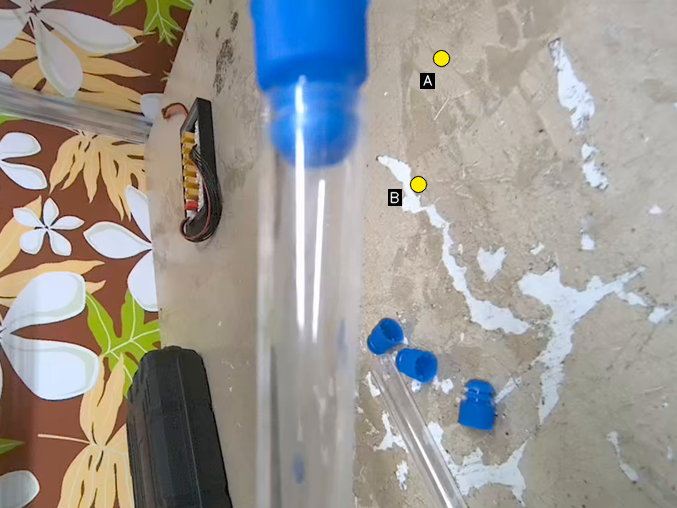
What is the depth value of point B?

~28.1 cm

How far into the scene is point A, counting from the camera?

~27.7 cm

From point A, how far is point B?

~6.5 cm

